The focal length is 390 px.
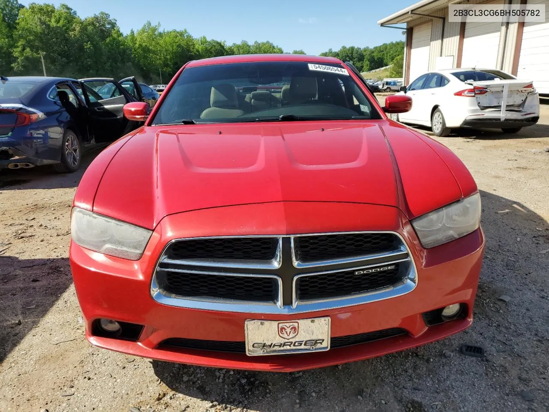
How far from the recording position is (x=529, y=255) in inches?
122

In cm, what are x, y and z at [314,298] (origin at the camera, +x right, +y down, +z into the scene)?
(15, 36, 152)

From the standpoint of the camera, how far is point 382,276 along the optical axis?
5.20ft

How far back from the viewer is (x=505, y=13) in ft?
52.2

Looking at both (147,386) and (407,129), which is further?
(407,129)

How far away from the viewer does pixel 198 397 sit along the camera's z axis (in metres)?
1.81

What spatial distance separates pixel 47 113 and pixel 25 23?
55.1 meters

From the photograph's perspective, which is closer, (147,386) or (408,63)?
(147,386)

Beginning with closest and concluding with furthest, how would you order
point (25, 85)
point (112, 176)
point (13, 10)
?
point (112, 176)
point (25, 85)
point (13, 10)

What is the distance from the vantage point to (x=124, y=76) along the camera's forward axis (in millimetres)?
60688

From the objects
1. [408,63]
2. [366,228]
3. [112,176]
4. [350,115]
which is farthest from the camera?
[408,63]

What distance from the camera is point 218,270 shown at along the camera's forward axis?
1492 mm

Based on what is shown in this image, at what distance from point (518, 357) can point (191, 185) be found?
1.83 meters

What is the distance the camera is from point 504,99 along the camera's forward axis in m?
7.57

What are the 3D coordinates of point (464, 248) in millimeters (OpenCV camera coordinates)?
(804, 181, 1673)

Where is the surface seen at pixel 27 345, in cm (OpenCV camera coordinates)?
(-136, 77, 218)

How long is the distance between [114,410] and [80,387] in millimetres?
257

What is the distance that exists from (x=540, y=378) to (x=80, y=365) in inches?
88.4

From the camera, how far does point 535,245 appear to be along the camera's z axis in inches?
129

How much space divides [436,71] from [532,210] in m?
5.64

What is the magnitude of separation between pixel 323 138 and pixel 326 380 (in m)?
1.24

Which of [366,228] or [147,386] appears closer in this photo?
[366,228]

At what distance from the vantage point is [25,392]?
6.05 feet
